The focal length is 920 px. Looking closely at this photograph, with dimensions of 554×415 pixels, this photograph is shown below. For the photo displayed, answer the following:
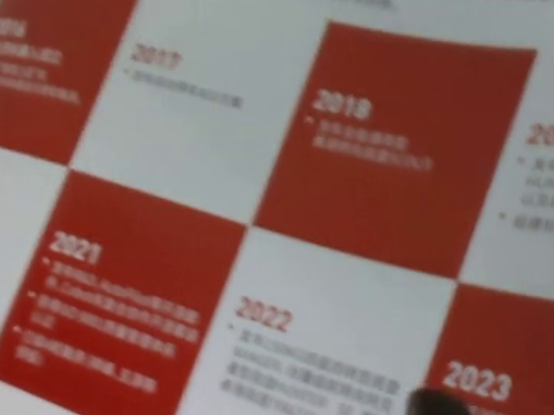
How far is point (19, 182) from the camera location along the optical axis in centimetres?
19.1

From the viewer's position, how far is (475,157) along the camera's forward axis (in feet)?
0.541

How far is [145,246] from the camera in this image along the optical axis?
177 mm

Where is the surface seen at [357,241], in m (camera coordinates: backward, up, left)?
(-0.166, -0.006, -0.015)

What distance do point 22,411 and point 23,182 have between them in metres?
0.046

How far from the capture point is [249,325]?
16.8 centimetres

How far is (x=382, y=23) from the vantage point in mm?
176

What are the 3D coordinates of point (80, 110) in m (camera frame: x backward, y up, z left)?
(-0.192, 0.020, 0.041)

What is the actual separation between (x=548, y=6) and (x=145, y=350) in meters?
0.097

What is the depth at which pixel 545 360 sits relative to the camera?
0.504 ft

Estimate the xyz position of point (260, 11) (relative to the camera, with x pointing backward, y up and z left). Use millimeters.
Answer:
(-185, 39, 3)

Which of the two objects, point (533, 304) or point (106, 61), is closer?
point (533, 304)

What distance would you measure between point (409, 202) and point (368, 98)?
22 mm

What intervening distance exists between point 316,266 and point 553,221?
41mm

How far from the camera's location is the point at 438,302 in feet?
0.526

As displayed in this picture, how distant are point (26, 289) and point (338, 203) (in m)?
0.065

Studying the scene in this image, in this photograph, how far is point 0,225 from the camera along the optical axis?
0.190m

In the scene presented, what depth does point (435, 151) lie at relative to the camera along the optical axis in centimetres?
16.7
